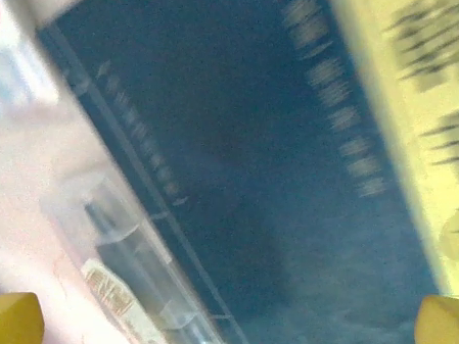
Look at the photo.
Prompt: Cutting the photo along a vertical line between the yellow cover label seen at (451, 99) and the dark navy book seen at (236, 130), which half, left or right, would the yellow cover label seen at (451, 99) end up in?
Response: right

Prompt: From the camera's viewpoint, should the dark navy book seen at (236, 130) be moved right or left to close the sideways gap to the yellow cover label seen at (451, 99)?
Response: right

